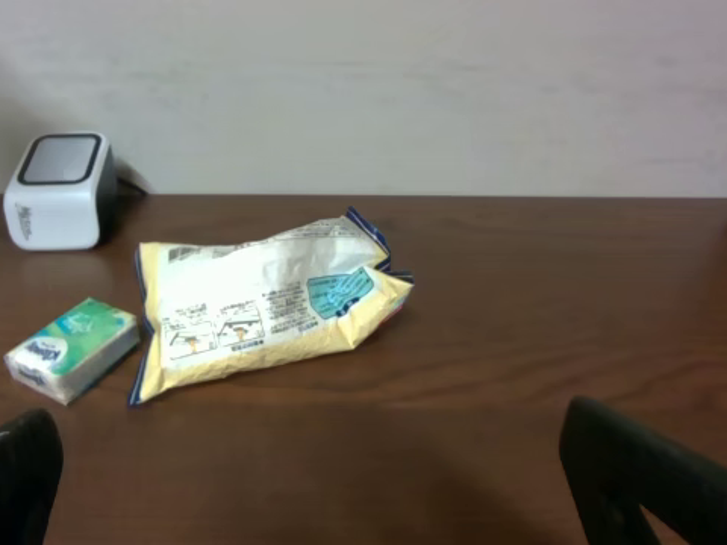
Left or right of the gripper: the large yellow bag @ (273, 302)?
left
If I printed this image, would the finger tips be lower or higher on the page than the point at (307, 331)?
lower
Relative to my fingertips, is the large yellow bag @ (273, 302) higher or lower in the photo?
higher
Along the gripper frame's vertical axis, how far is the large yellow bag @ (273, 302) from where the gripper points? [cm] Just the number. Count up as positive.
-8.6
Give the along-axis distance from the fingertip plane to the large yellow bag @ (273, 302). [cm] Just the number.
22.1
